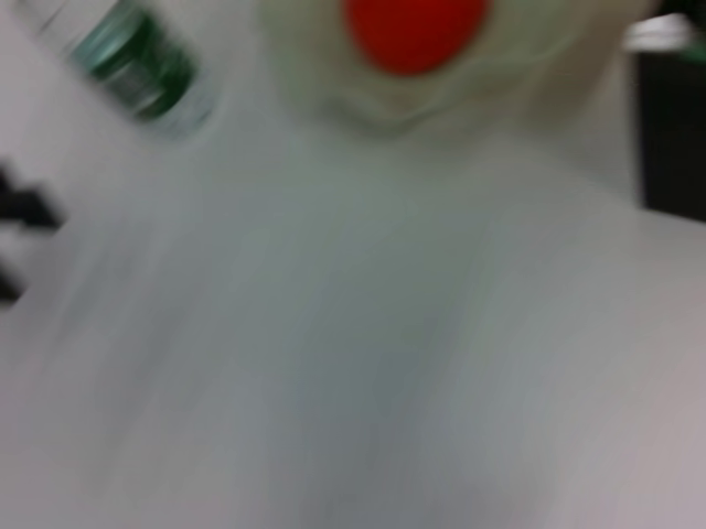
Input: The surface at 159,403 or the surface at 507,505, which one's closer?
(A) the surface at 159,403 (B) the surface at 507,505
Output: B
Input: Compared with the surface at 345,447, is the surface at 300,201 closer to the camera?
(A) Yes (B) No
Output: B
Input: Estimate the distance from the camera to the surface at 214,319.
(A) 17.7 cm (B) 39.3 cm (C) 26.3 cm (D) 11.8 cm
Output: B
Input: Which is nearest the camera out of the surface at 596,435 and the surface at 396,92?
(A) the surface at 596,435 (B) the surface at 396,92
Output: A
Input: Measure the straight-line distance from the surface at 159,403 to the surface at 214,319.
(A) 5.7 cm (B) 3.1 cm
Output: A
